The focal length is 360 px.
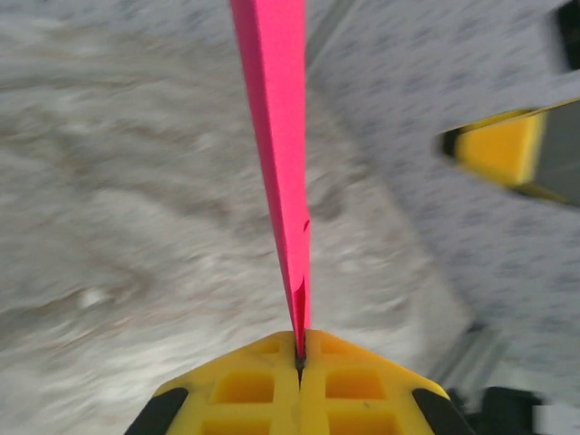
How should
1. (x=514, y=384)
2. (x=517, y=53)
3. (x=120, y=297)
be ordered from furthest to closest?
(x=514, y=384) → (x=517, y=53) → (x=120, y=297)

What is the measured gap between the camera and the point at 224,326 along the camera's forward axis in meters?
0.406

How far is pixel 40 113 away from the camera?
16.50 inches

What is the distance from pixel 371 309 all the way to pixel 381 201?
259 millimetres

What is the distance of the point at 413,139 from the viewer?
74.9 cm

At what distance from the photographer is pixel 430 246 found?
752mm

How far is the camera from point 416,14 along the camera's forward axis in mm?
695

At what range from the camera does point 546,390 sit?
0.661m

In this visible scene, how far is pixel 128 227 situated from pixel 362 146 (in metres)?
0.585

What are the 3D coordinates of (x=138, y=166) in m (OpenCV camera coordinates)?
(-0.201, -0.067, 0.455)

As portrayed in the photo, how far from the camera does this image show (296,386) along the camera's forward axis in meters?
0.063

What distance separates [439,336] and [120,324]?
0.501 m

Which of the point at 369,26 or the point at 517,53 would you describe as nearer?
the point at 517,53

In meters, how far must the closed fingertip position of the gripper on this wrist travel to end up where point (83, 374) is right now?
0.307

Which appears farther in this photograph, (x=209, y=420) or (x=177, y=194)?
(x=177, y=194)

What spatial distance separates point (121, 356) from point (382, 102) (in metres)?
0.690

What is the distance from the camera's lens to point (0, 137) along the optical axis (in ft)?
1.244

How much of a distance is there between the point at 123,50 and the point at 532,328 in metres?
0.861

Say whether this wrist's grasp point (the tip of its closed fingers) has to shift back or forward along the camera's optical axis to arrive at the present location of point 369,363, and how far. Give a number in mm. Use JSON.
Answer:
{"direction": "back", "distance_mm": 22}

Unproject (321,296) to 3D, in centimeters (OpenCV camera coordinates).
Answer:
(3.8, 11.3, 50.9)

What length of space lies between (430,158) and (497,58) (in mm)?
208

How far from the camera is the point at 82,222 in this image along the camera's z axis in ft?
1.248

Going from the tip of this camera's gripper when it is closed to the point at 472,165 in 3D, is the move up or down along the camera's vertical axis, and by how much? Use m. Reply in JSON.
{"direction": "up", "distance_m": 0.065}

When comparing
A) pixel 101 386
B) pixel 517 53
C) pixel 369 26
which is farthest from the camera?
pixel 369 26

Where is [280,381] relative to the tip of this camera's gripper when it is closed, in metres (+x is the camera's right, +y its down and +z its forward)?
(-0.004, -0.005, -0.028)

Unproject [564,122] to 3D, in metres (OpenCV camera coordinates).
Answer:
(0.134, -0.047, 0.175)

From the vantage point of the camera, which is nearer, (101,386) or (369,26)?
(101,386)
